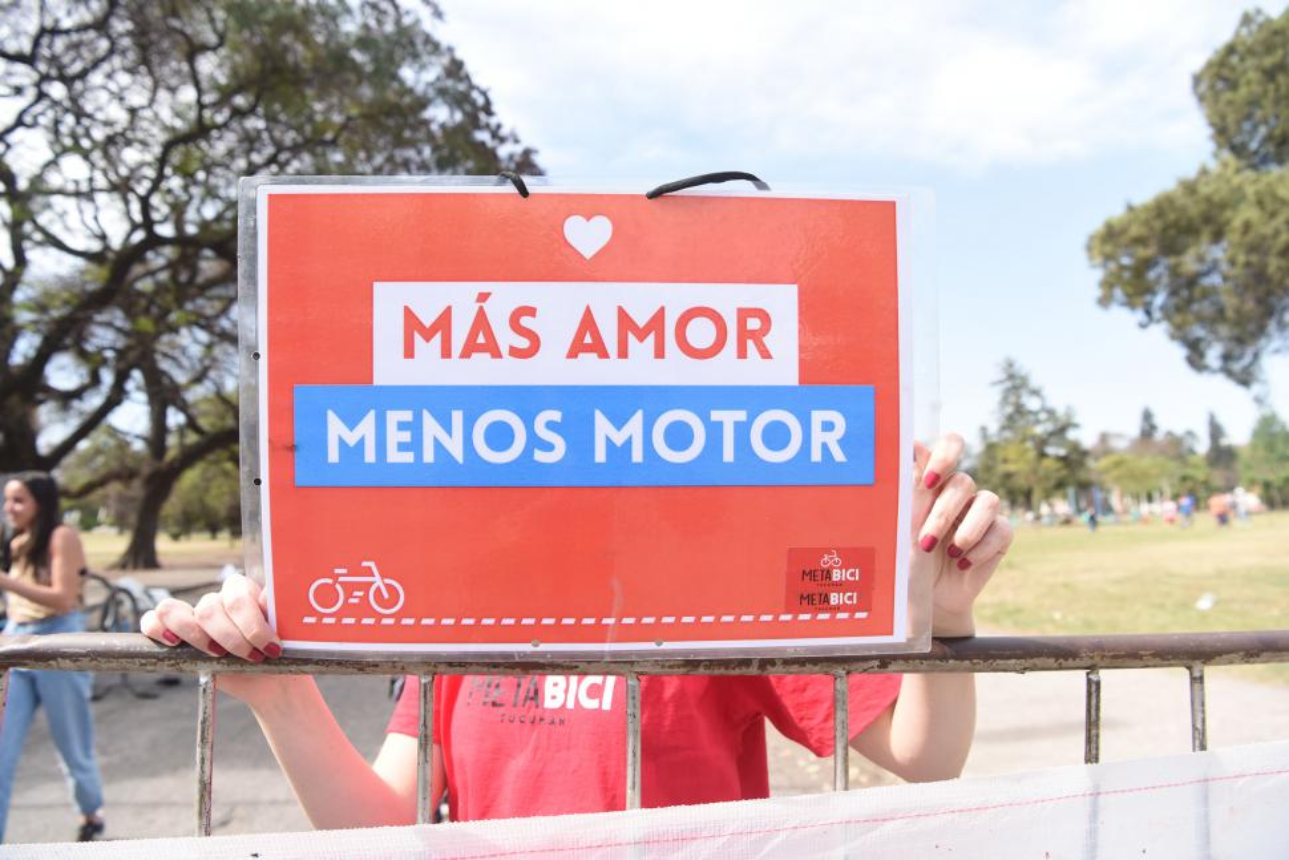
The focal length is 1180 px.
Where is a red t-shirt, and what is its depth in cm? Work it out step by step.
Position in the image: (590, 735)
Opposite edges: (391, 731), (893, 699)
Apparent size = sqrt((893 - 391)^2 + (731 - 699)^2) = 503 px
Real size ≈ 39.0 cm
Depth = focal length * real size / apparent size = 1180 * 39.0 / 503 = 91.5 cm
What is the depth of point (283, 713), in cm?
82.5
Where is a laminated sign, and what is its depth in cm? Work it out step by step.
Position in the image: (577, 419)
Opposite edges: (247, 398), (906, 440)
Apparent size = sqrt((906 - 247)^2 + (440 - 398)^2) = 660 px
Real size ≈ 40.8 cm
Depth = focal length * real size / apparent size = 1180 * 40.8 / 660 = 72.9 cm
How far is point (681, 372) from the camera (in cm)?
72.8
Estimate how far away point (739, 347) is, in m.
0.731
